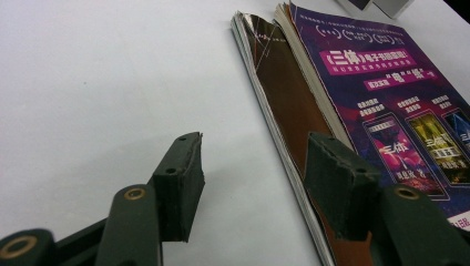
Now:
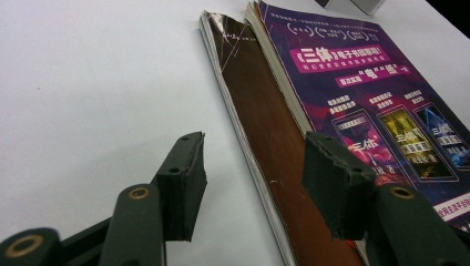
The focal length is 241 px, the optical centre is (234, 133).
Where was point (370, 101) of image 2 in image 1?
[398, 105]
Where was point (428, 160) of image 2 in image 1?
[458, 165]
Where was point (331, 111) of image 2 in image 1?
[362, 113]
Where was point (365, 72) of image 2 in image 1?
[392, 76]
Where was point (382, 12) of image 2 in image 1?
[406, 16]
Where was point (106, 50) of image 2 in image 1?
[145, 47]
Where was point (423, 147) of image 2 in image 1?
[453, 153]
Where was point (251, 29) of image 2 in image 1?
[280, 30]
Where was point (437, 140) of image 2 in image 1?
[466, 145]
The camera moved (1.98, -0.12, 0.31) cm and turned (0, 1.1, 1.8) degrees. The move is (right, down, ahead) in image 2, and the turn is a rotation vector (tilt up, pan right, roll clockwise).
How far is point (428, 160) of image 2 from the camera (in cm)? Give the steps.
In image 1: (458, 165)
Lens distortion: small
Without the rotation = (458, 165) rotated by (0, -1.1, -1.8) degrees = (450, 158)
Parallax in x = 450 - 428 = 22 px
Pixels from centre = 450 - 234 = 216 px
Depth = (focal length * move right - pixels from centre * move ahead) / parallax = (241 * 1.98 - 216 * 0.31) / 22 = (477.18 - 66.96) / 22 = 410.22 / 22 = 18.6 cm
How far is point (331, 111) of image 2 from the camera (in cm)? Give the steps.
In image 1: (362, 113)
Lens distortion: small
Without the rotation = (362, 113) rotated by (0, -1.1, -1.8) degrees = (355, 109)
Parallax in x = 355 - 331 = 24 px
Pixels from centre = 355 - 234 = 121 px
Depth = (focal length * move right - pixels from centre * move ahead) / parallax = (241 * 1.98 - 121 * 0.31) / 24 = (477.18 - 37.51) / 24 = 439.67 / 24 = 18.3 cm
